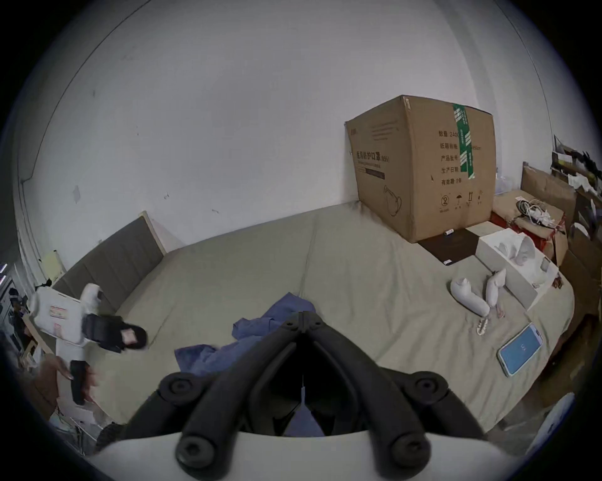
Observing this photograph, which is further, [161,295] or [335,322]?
[161,295]

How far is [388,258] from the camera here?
20.56 inches

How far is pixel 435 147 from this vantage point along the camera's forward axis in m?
0.405

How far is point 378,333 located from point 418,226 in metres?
0.411

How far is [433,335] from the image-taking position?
0.266m

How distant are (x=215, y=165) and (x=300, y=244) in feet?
2.390

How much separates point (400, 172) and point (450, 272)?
36.5 centimetres

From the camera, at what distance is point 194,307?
52.0 centimetres

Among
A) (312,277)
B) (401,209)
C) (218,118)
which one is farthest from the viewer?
(218,118)

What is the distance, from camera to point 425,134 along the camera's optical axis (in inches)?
15.34

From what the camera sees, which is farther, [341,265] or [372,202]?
[372,202]

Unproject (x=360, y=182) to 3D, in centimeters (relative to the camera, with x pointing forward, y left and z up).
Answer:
(98.7, -35.2, 34.8)

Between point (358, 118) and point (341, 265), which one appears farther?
point (358, 118)

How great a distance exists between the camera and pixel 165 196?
3.226 feet

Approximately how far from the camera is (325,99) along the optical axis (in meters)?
0.813

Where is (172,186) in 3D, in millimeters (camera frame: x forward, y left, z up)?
(960, 860, 367)

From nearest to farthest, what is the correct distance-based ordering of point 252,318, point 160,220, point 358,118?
1. point 252,318
2. point 358,118
3. point 160,220

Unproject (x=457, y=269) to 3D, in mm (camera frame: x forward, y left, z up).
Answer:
(385, -458, -83)

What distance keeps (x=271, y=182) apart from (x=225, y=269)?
58.6 centimetres

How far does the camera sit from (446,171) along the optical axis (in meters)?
0.438

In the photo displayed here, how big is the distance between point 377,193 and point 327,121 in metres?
0.526

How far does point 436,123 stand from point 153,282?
144.7 centimetres

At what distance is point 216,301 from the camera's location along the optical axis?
0.530 metres
